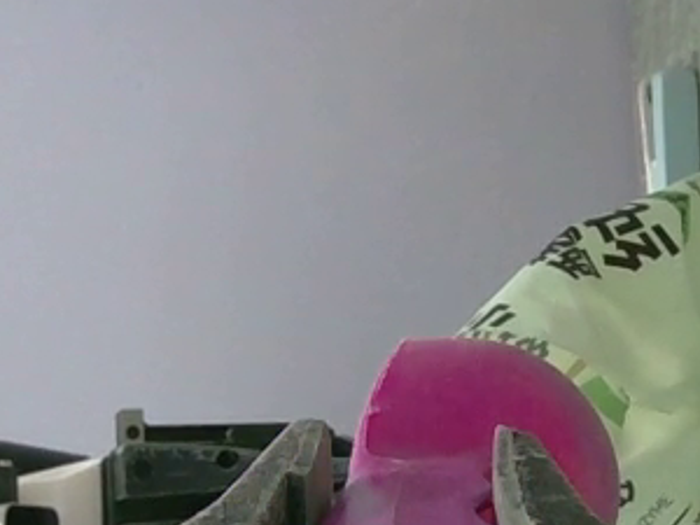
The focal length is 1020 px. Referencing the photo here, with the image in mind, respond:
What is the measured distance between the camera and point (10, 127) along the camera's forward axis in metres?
0.893

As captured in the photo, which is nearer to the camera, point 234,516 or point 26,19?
point 234,516

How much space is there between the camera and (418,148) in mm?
874

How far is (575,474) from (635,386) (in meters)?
0.127

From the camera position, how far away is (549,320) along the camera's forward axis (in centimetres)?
28.0

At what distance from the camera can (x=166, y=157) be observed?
0.886 metres

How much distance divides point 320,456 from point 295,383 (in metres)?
0.776

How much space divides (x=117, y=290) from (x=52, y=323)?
0.064 meters

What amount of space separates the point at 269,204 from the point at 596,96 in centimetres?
29.5

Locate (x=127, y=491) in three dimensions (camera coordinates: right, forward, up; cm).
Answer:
(-8.5, 40.1, -8.9)

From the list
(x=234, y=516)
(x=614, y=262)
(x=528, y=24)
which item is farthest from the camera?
(x=528, y=24)

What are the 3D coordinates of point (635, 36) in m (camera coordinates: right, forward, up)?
(0.236, 0.821, 0.186)

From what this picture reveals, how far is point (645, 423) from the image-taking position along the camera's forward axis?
0.283 metres

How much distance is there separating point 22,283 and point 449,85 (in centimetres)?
40.4

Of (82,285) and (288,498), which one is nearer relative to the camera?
(288,498)

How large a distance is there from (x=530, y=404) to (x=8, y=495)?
0.284 metres

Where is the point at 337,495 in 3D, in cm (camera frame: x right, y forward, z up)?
(-0.1, 13.8, -3.2)

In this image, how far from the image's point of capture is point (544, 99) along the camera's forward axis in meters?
0.863

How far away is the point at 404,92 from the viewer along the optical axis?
870 millimetres

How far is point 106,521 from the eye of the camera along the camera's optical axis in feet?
1.339

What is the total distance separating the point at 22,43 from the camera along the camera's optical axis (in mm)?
885

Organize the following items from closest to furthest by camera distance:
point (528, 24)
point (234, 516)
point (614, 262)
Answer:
point (234, 516) → point (614, 262) → point (528, 24)

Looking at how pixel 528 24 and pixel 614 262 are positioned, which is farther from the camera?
pixel 528 24
